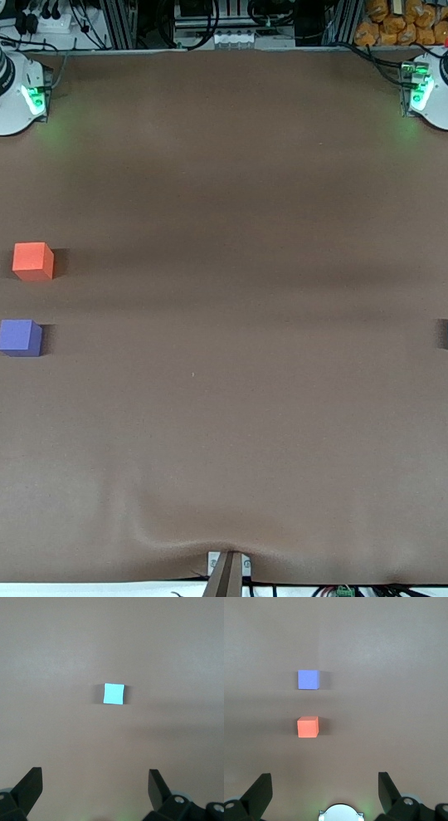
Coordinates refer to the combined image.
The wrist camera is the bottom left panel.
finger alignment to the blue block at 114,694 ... 1.3 in to the right and 3.1 in up
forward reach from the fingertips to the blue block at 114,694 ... 15.7 in
